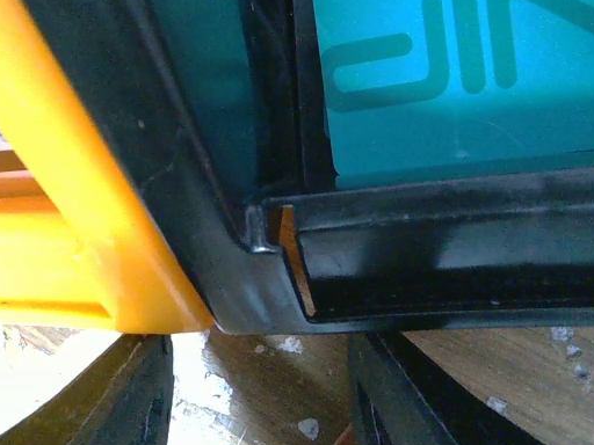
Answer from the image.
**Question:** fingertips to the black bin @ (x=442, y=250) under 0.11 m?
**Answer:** Yes.

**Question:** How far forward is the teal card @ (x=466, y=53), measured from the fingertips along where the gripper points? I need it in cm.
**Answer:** That'd be 1.5 cm.

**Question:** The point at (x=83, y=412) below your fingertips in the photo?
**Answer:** Yes.

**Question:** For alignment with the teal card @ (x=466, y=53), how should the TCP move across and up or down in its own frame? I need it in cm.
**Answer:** It's 3.9 cm to the right and 5.6 cm up in the gripper's frame.

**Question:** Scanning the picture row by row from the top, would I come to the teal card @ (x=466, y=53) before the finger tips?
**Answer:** Yes.

